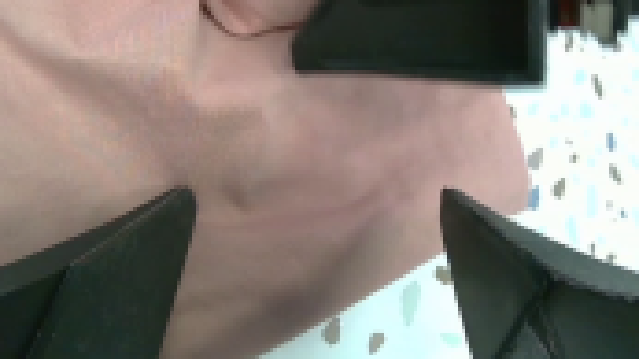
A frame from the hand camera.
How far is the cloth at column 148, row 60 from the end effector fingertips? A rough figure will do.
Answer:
3 inches
